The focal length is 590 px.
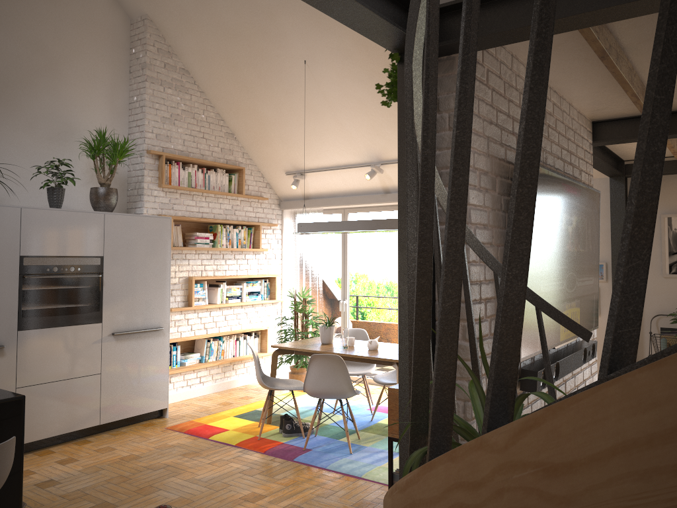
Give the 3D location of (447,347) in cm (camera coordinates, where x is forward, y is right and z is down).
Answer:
(109, 20, 22)

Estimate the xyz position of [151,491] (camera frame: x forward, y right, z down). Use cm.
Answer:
(397, -127, 178)

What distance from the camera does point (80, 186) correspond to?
5.97 metres

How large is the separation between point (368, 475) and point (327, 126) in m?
3.80

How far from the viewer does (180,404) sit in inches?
250

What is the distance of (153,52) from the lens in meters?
6.41

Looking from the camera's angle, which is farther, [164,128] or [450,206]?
[164,128]

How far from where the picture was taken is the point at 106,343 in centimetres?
529

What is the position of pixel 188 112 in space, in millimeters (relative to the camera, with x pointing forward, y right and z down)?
(6772, -1739, -1352)

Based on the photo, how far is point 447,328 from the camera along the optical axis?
1.09m

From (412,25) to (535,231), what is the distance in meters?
1.47

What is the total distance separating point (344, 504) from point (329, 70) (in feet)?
13.3

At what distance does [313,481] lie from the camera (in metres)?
4.15

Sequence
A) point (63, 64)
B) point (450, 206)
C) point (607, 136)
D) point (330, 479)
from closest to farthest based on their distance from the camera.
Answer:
point (450, 206) < point (607, 136) < point (330, 479) < point (63, 64)

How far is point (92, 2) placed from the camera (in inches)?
241

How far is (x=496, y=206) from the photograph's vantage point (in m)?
2.39

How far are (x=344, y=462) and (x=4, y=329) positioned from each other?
2.84 metres

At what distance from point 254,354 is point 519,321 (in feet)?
14.6

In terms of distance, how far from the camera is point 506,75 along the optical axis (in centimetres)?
254

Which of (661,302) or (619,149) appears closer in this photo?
(619,149)

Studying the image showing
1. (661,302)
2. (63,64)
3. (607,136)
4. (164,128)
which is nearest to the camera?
(607,136)

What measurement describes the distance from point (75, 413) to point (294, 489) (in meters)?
2.21

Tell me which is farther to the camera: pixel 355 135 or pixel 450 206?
pixel 355 135
